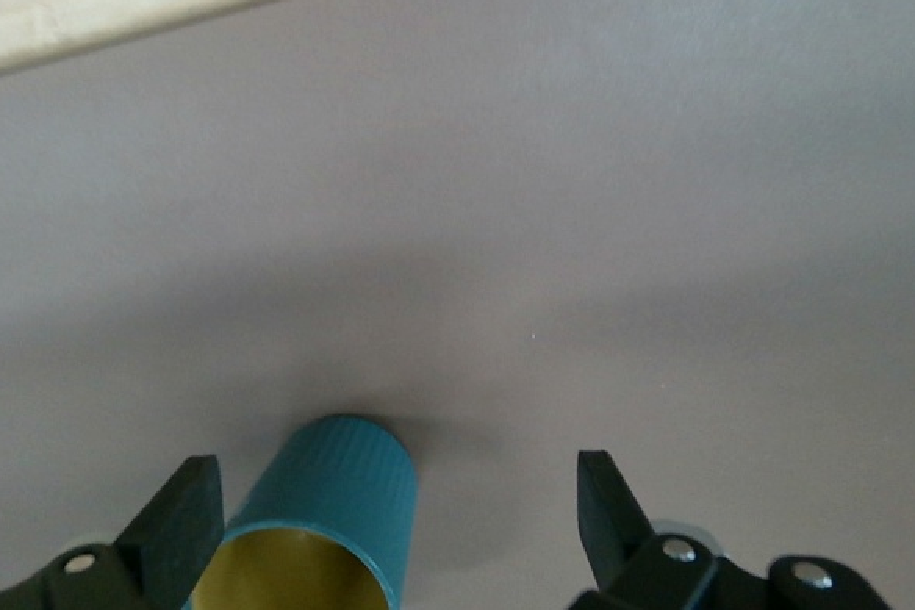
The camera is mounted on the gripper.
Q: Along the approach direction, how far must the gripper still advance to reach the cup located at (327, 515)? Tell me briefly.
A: The cup located at (327, 515): 6.1 cm.
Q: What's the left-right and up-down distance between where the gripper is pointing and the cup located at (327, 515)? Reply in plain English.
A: Needs 3.2 cm left and 5.1 cm down to point at the cup located at (327, 515).
